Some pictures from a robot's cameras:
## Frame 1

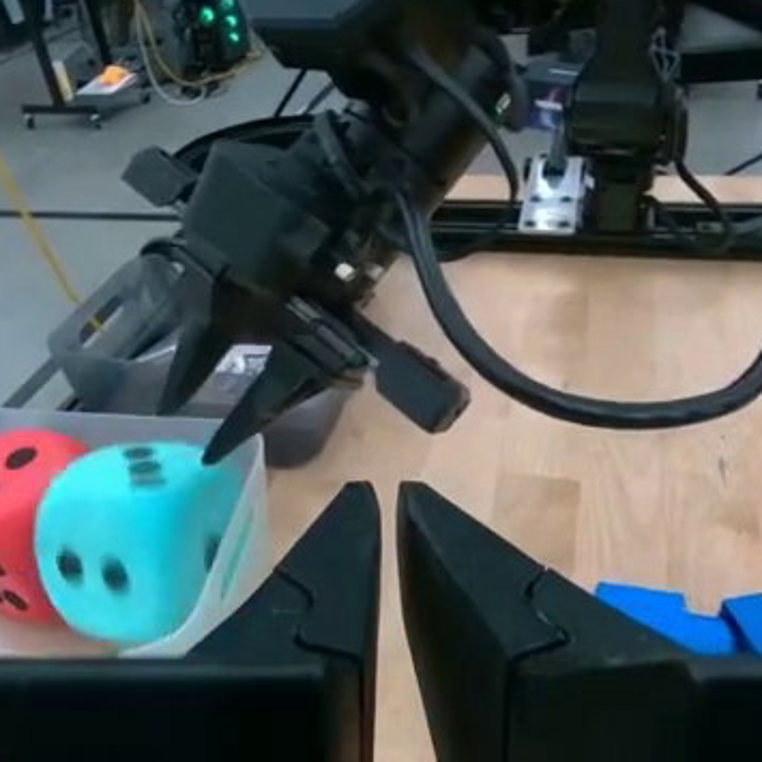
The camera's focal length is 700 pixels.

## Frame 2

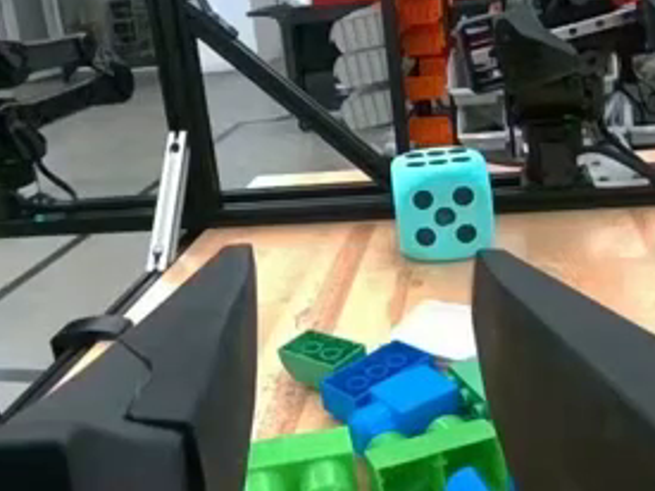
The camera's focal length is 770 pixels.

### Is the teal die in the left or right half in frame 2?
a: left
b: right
b: right

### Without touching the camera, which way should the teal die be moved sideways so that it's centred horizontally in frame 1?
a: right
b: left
a: right

